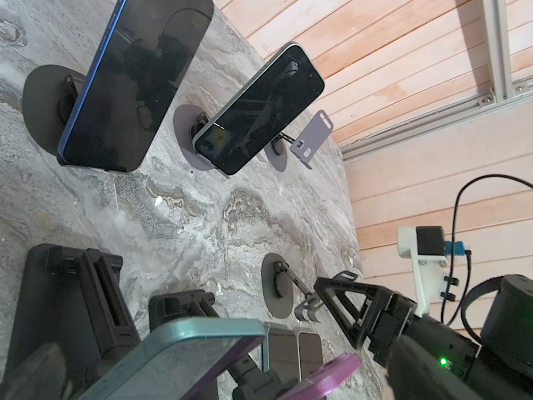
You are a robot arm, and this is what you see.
Lengthwise, the pale-edged phone at (260,107) comes in at around 14.0 centimeters.
The actual distance between the pale-edged phone at (260,107) and the blue phone at (135,65) is close to 14.5 centimeters.
Comparing how far the blue phone at (135,65) and the pale-edged phone at (260,107) are from the camera, the farther is the pale-edged phone.
